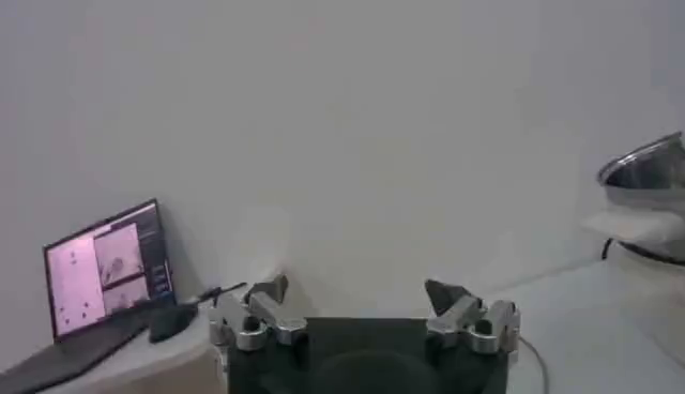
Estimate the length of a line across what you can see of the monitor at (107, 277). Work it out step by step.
Real size: about 22.3 cm
Edge pixels: (91, 226), (118, 312)
Size in pixels = sqrt((118 - 91)^2 + (312 - 226)^2) = 90 px
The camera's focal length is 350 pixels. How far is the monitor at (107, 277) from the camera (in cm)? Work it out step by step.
Distance = focal length * real size / size in pixels = 350 * 22.3 / 90 = 86.7 cm
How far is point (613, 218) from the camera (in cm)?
34.3
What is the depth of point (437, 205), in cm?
70.9
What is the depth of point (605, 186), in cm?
37.5
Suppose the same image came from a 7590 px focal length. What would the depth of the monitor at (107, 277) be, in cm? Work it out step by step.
Distance = focal length * real size / size in pixels = 7590 * 22.3 / 90 = 1880.6 cm
